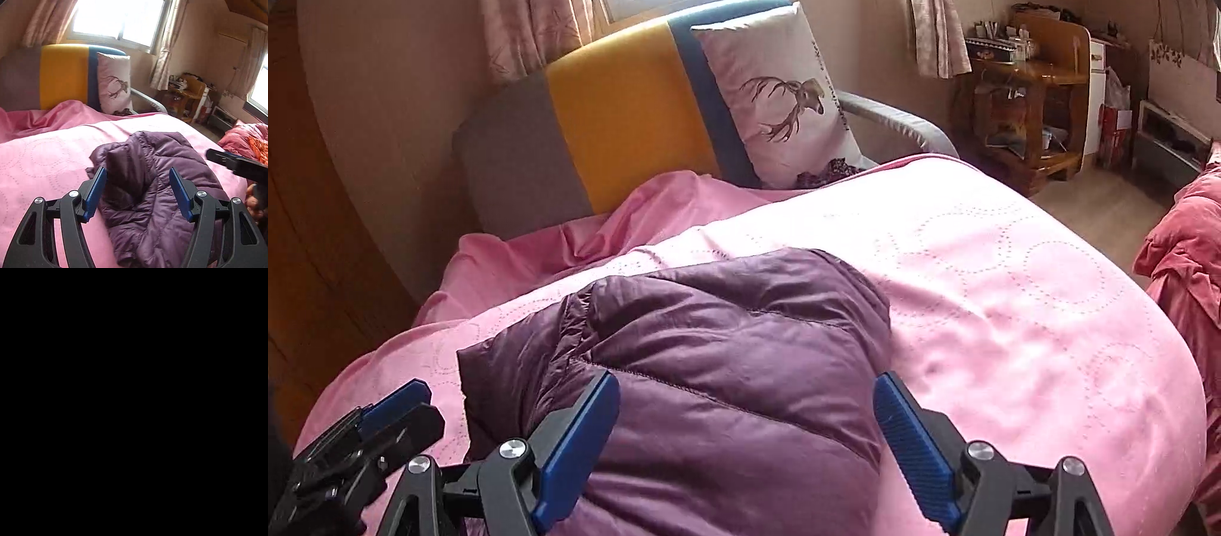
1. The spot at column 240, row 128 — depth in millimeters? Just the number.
1028
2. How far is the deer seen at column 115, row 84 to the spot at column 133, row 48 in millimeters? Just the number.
755
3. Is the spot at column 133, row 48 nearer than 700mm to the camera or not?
No.
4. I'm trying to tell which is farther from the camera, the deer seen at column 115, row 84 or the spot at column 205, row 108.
spot at column 205, row 108
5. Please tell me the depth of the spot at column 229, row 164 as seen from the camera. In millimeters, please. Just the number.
147
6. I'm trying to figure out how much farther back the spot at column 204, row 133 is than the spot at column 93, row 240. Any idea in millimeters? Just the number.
1884
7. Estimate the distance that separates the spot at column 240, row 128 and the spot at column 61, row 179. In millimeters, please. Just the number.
1555
